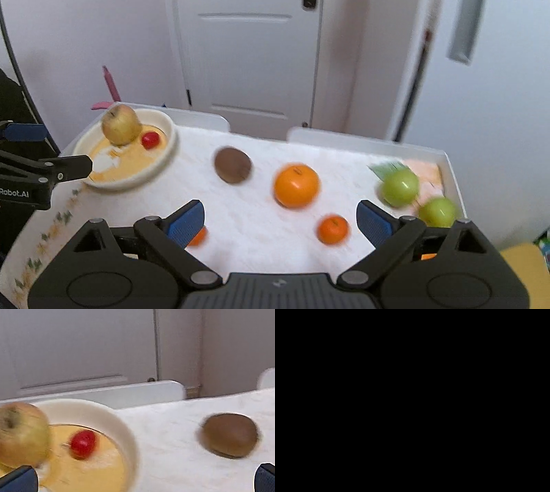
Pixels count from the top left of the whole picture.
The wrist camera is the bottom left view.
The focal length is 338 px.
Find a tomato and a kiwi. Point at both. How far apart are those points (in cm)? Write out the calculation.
Tomato: pixel (83, 444), depth ≈ 35.1 cm
Kiwi: pixel (230, 434), depth ≈ 35.1 cm
Difference in the image plane ≈ 15.7 cm
Depth difference = 35.1 − 35.1 = 0.0 cm
Distance = √(difference in the image plane² + depth difference²) = √(15.7² + 0.0²) = 15.7 cm
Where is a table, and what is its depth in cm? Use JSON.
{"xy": [178, 484], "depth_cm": 33.5}
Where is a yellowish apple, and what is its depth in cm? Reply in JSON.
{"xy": [17, 434], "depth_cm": 31.6}
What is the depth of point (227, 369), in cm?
113.8
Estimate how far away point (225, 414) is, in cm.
37.0
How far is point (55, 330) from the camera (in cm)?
127.5
